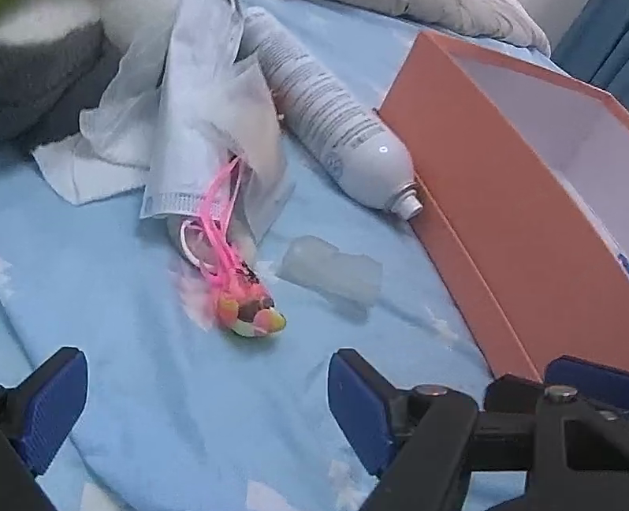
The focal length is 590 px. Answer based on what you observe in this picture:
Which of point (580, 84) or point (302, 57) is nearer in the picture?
point (302, 57)

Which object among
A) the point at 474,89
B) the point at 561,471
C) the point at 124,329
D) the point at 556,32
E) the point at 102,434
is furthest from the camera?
the point at 556,32

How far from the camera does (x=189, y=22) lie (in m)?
0.362

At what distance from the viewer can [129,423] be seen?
0.836 ft

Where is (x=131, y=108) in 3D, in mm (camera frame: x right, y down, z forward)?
(-120, -98, 371)

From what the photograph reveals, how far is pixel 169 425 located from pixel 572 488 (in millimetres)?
223

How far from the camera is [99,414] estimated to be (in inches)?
9.86

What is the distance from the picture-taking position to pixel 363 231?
0.435 meters

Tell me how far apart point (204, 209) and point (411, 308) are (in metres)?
0.159

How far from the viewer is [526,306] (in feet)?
1.218

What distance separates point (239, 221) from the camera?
0.368 metres

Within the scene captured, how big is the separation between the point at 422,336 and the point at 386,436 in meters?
0.283

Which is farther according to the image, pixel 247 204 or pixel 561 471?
pixel 247 204

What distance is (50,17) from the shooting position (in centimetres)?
31.2

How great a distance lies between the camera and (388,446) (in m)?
0.108

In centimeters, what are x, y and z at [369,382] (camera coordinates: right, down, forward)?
(1.2, 2.7, 12.5)

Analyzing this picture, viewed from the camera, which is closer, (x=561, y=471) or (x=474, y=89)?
(x=561, y=471)

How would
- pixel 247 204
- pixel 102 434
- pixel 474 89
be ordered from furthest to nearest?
pixel 474 89
pixel 247 204
pixel 102 434

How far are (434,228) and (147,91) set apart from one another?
9.12 inches

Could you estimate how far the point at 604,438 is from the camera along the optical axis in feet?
0.283

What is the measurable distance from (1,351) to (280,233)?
202mm

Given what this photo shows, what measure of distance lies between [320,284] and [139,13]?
21.2cm

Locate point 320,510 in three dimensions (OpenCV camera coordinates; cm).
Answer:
(0.6, 12.1, 26.4)
